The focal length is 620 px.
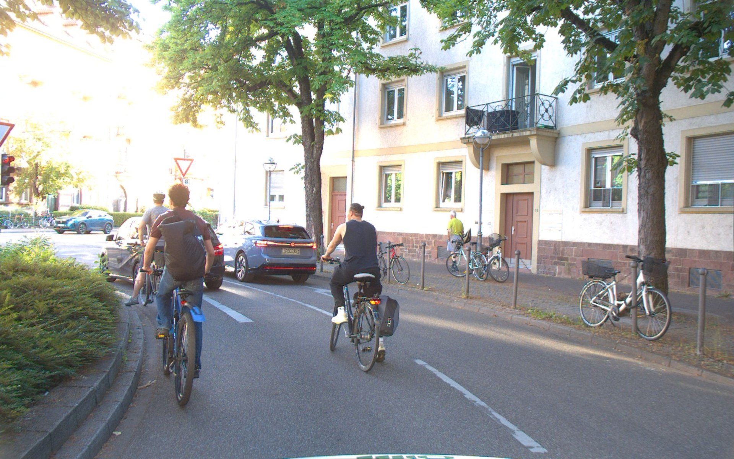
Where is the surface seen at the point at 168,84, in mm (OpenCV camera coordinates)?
(-6543, -4313, 19737)

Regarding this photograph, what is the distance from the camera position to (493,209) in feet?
64.6

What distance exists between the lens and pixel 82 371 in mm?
5104

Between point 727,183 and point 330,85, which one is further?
point 330,85

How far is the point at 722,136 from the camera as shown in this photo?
13.4 m

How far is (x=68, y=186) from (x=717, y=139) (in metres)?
46.6

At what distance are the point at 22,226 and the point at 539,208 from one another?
135 ft

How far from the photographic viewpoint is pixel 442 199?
71.7 ft

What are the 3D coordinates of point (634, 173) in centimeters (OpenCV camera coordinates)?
(486, -93, 1147)

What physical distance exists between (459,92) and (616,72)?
32.9 feet

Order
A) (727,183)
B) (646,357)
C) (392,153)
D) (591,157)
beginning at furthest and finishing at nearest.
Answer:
(392,153)
(591,157)
(727,183)
(646,357)

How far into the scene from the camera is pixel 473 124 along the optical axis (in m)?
19.3

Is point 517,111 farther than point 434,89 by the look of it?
No

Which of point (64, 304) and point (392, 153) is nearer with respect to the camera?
point (64, 304)

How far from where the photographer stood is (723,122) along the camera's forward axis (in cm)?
1322

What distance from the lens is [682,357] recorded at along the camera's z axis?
24.5 feet

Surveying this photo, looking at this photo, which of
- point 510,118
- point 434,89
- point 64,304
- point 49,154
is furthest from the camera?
point 49,154

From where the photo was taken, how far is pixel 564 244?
56.6 ft

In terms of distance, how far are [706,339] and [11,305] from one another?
25.1 feet

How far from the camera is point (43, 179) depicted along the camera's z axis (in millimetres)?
47301

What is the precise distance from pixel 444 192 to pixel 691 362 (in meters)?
14.9

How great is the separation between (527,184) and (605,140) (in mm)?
2953

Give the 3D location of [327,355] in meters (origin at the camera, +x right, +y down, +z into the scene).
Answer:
(-0.52, 1.43, 7.13)
